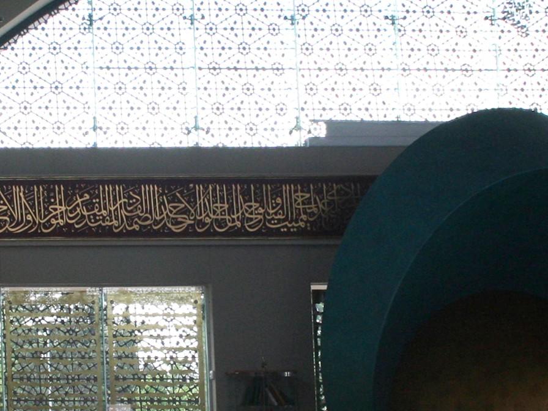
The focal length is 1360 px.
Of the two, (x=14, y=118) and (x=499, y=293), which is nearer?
(x=499, y=293)

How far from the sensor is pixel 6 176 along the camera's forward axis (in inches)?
383

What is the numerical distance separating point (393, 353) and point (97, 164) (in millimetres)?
3145

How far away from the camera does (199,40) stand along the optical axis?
10505 mm

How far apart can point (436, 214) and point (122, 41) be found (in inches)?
156

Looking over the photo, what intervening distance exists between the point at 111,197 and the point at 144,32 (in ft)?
4.85

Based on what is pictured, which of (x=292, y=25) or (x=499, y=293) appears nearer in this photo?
(x=499, y=293)

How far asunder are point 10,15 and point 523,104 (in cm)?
401

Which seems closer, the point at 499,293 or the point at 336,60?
the point at 499,293

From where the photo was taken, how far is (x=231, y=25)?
10.6m

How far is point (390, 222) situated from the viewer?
7.58 meters

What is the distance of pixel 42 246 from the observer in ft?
31.9

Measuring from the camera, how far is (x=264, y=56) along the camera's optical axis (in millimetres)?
10466

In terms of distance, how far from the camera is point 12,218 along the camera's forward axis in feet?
31.6

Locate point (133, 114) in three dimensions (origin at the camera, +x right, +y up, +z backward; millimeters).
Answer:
(-1048, 679, -10197)

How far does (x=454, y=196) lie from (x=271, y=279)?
2.70 m

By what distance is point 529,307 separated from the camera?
850cm

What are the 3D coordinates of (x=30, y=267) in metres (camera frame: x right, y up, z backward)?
(-1.73, -0.44, -9.71)

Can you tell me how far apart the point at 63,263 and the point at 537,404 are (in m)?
3.50

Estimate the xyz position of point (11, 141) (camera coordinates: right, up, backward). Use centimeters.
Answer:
(-193, 47, -1008)

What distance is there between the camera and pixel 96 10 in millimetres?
10546
